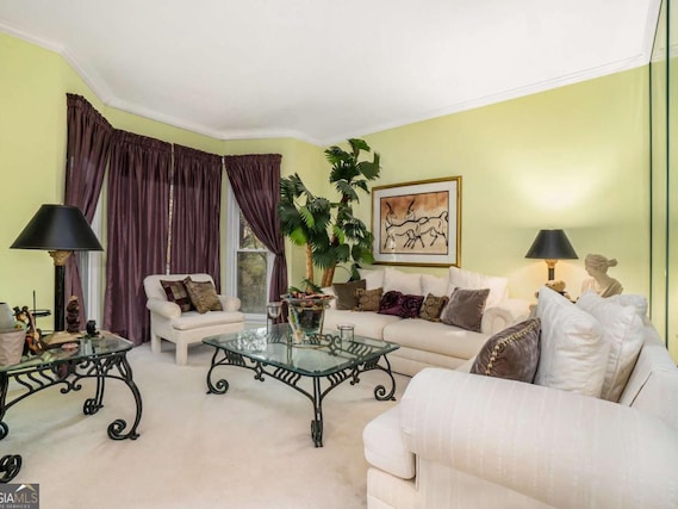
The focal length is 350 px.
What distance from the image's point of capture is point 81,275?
11.8 feet

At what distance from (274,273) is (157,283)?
1.41 meters

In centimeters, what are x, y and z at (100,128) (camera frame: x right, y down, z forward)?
(-239, -127, 354)

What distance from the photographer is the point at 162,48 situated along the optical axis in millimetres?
2889

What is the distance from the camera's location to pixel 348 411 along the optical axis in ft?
7.86

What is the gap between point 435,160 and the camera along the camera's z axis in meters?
4.03

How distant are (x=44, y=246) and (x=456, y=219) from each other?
3537 millimetres

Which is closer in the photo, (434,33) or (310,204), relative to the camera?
(434,33)

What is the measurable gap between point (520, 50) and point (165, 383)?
3.98m

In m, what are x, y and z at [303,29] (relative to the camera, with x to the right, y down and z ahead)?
(-0.26, -1.68, 2.60)

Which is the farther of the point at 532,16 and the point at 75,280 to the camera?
the point at 75,280

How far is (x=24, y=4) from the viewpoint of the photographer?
243cm

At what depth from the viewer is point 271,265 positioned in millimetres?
4883

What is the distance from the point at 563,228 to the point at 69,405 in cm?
425

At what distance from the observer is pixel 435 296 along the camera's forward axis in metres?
3.50

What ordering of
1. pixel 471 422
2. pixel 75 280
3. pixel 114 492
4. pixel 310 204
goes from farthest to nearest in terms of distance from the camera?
pixel 310 204 > pixel 75 280 > pixel 114 492 > pixel 471 422

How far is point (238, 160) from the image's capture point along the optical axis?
4.78 metres

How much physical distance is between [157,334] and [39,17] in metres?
2.82

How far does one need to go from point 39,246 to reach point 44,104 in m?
1.52

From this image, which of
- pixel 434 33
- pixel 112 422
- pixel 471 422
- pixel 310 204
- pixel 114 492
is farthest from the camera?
pixel 310 204

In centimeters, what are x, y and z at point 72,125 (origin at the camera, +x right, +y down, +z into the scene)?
(-234, -113, 310)

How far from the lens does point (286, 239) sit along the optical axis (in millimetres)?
4821

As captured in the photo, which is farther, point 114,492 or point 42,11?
point 42,11
